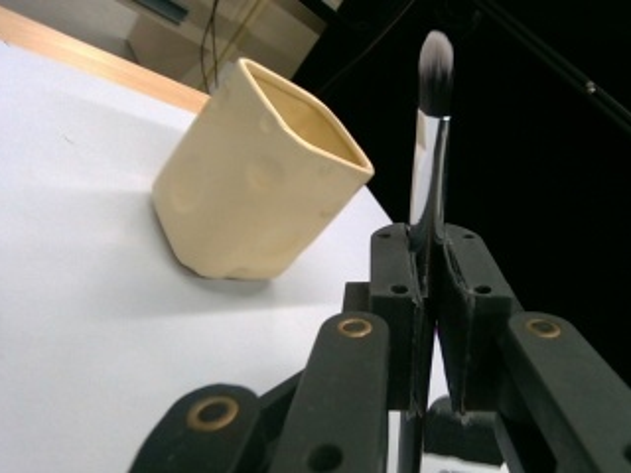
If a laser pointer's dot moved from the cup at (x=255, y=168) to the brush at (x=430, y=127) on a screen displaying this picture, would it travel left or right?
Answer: Right.
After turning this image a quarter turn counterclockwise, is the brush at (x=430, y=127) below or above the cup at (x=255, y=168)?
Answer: Above.
